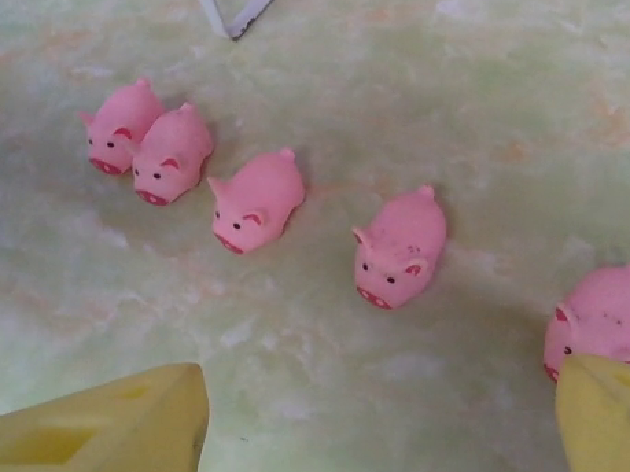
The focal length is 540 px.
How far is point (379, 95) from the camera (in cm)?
28.1
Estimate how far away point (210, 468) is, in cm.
19.4
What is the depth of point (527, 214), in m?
0.233
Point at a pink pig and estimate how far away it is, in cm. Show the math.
Location: (128, 113)
Opposite edges: (89, 150), (162, 105)
Apparent span = √((162 - 89)² + (150 - 105)²) = 86 px
Physical span ≈ 4.1 cm
Depth = focal length × physical span / apparent span = 540 × 4.1 / 86 = 25.7 cm
